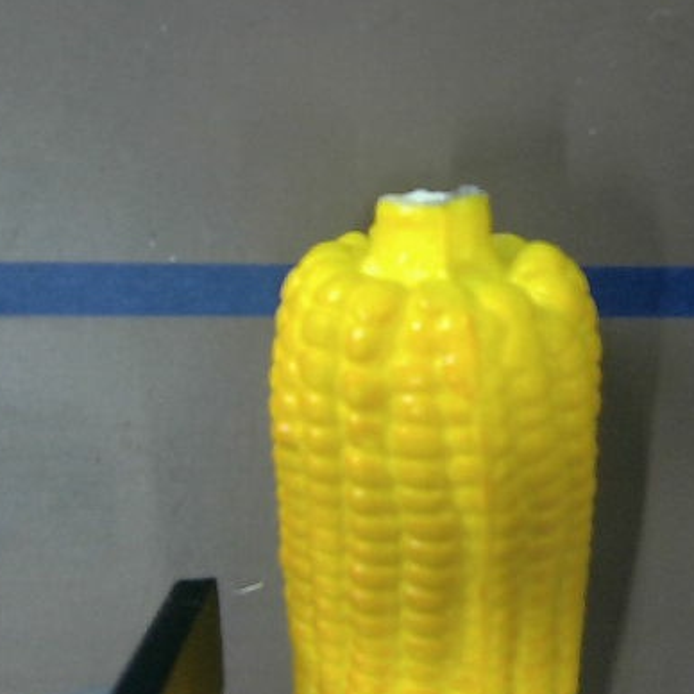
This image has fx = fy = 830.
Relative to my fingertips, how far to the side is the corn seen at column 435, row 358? 8 millimetres left
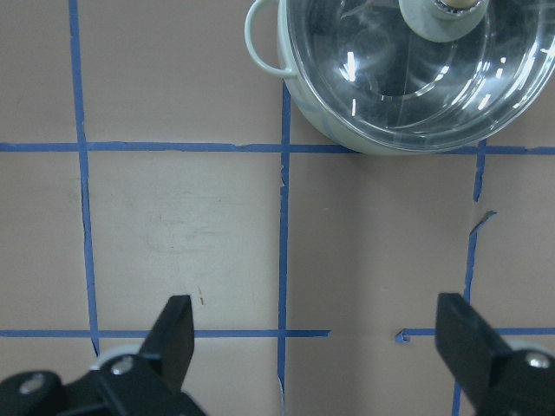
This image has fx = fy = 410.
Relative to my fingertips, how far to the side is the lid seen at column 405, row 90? 110 millimetres right
